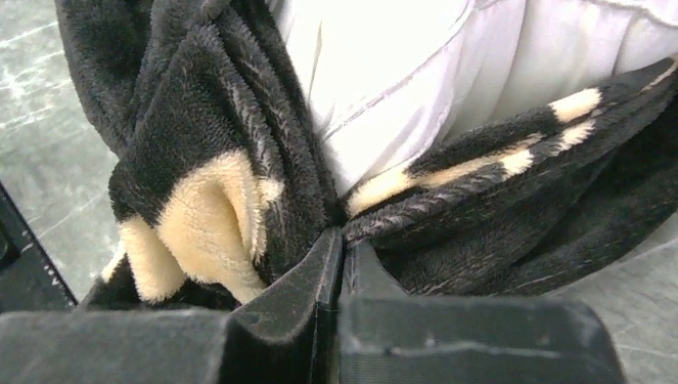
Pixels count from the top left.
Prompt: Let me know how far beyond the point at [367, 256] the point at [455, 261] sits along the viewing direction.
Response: 3.3cm

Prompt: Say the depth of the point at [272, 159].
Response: 13.1cm

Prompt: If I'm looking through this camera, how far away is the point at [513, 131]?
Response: 13.5cm

